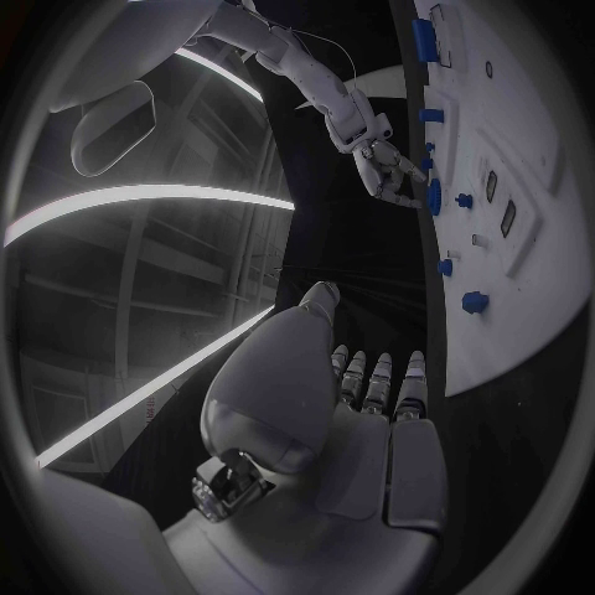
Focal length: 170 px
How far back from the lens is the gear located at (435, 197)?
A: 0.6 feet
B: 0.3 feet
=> A
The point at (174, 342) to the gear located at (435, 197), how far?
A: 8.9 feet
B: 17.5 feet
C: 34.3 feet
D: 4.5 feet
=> A
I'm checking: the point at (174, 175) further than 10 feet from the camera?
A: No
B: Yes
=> A
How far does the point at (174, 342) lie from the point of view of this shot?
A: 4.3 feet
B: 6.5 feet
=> B
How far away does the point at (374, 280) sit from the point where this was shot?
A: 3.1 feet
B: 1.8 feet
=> A
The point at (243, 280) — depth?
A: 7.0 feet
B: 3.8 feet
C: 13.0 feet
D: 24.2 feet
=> A
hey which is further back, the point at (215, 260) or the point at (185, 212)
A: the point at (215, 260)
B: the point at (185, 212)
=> A
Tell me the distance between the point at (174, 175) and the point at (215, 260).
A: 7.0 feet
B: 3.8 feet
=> B
